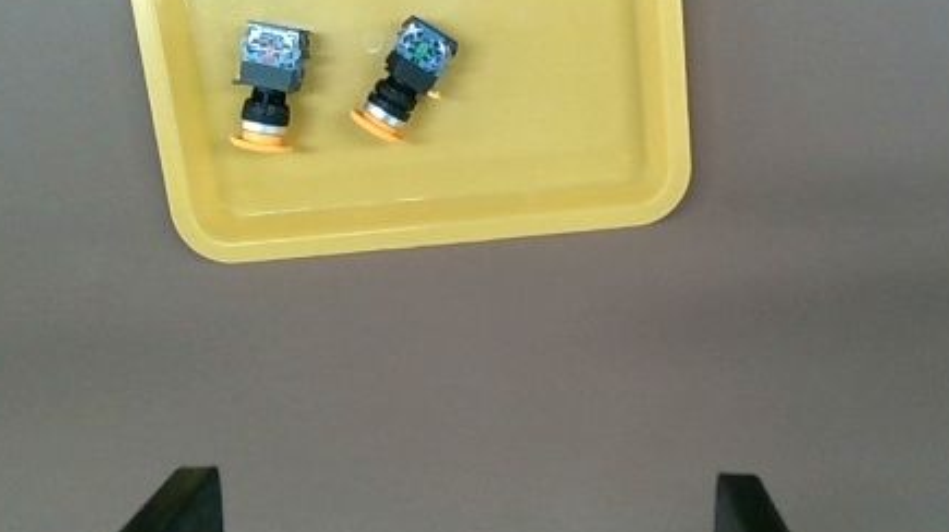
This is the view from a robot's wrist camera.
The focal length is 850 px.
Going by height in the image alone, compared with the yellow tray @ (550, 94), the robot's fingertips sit lower.
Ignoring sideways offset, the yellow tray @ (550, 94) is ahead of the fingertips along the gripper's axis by 40.3 cm.
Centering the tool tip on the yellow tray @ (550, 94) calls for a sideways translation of 2.6 cm right.
